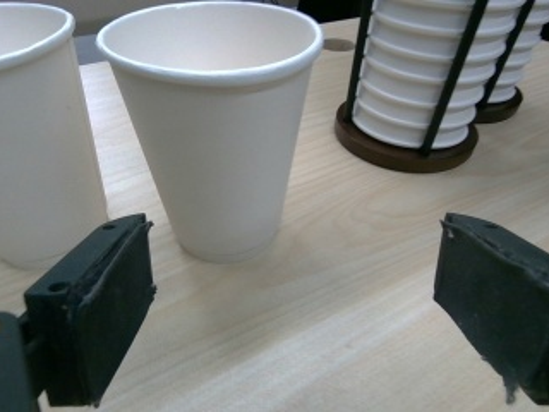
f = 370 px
### Give me the direct distance from the spot at pixel column 184, row 127 to the spot at pixel column 295, row 69.
[A] 2.6 inches [B] 1.8 inches
[B] 1.8 inches

### Report the depth value at the spot at pixel column 177, row 395.
[A] 16.0 inches [B] 8.0 inches [C] 5.7 inches [D] 11.3 inches
[C] 5.7 inches

### Please verify whether the lens is less than 3.2 inches from the spot at pixel column 184, row 127.
[A] No [B] Yes
[A] No

### I need to know which is nearer the camera, the spot at pixel column 479, row 155 or the spot at pixel column 74, row 282.
[A] the spot at pixel column 74, row 282 [B] the spot at pixel column 479, row 155
[A] the spot at pixel column 74, row 282

### For the spot at pixel column 295, row 69 and the spot at pixel column 400, row 332, which is farther from the camera?
[A] the spot at pixel column 400, row 332 [B] the spot at pixel column 295, row 69
[A] the spot at pixel column 400, row 332

### In this image, is the spot at pixel column 0, row 102 over 3.4 inches away from the camera?
[A] Yes [B] No
[A] Yes

### What is the direct line distance between the spot at pixel column 177, row 395 and the spot at pixel column 479, row 155?
[A] 10.4 inches [B] 18.7 inches [C] 5.8 inches
[A] 10.4 inches

### Estimate the real-world distance between the spot at pixel column 74, row 282 and the spot at pixel column 400, row 332.
[A] 12.5 inches [B] 5.8 inches
[B] 5.8 inches

